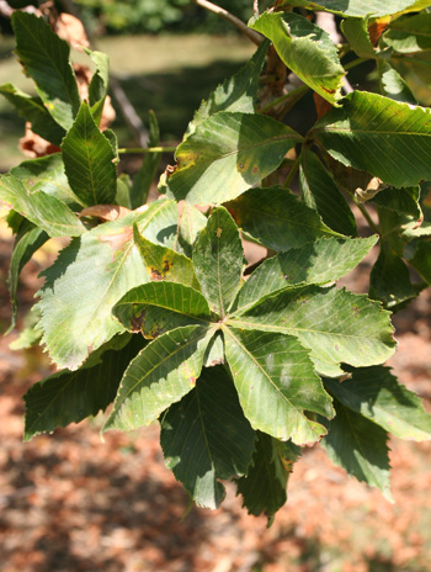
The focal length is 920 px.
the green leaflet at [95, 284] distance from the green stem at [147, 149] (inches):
6
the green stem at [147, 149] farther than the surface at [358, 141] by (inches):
5
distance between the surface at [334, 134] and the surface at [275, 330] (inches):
5
